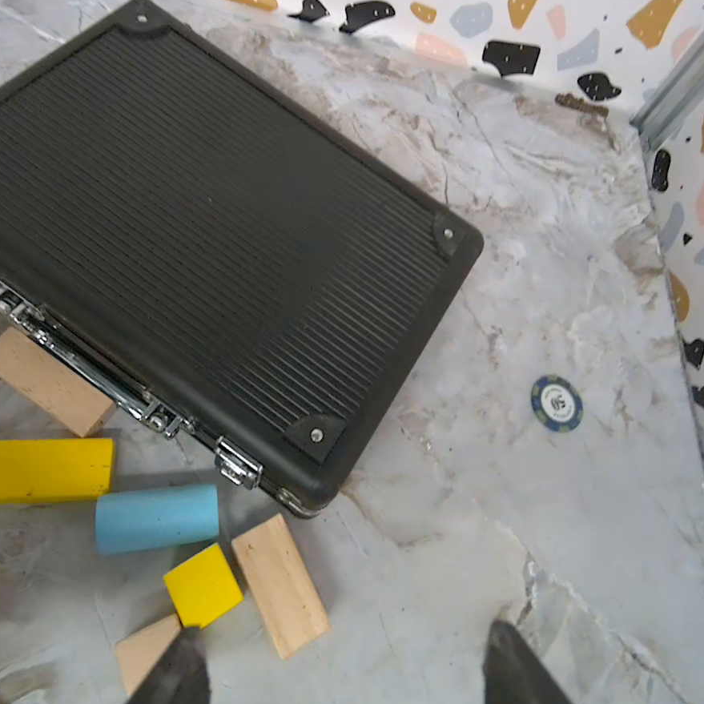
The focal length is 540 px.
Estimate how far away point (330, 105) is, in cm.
46.3
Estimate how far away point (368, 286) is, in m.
0.323
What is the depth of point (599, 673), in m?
0.323
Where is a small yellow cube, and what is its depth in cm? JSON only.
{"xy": [204, 583], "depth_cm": 26.9}
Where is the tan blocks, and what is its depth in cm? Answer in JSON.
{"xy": [282, 592], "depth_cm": 27.6}
